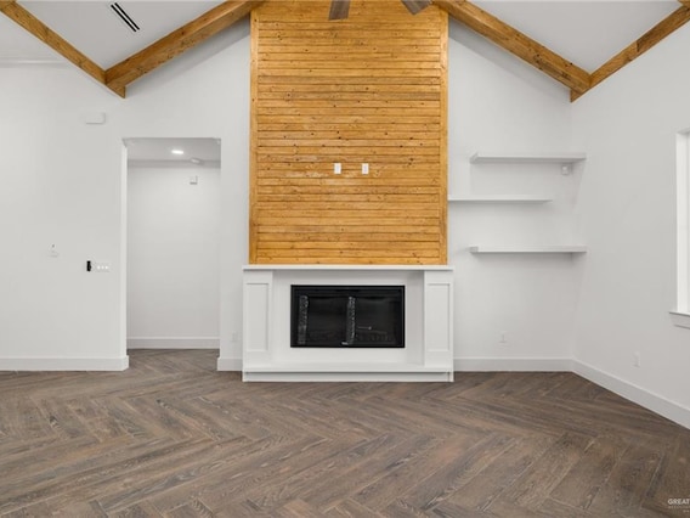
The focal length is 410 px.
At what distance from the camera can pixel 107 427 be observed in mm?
3102

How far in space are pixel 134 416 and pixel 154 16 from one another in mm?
3659

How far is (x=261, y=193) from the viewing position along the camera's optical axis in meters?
4.57

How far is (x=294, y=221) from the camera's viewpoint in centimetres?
456

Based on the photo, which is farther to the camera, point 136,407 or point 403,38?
point 403,38

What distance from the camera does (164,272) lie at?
592cm

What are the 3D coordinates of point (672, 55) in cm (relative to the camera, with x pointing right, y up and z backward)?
(261, 162, -328)

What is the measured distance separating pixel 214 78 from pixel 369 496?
444 cm

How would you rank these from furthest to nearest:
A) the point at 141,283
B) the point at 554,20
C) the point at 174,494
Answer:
the point at 141,283, the point at 554,20, the point at 174,494

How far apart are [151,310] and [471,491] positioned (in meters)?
5.08

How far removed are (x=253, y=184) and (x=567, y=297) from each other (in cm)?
375

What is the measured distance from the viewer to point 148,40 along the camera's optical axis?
14.1 feet

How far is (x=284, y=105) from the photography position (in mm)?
4561

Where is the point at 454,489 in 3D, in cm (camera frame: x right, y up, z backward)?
(61, -127, -228)

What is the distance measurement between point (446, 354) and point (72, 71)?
519cm

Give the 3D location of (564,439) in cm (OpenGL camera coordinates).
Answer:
(154, -127, -289)

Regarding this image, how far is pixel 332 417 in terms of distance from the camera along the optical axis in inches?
129

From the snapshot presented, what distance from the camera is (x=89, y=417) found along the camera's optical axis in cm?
329

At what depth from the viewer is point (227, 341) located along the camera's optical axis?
15.4 feet

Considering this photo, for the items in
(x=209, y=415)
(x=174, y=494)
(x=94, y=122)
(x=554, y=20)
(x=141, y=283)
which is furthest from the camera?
(x=141, y=283)

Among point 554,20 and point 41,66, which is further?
point 41,66

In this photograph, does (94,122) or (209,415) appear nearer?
(209,415)

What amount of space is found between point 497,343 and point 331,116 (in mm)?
3159
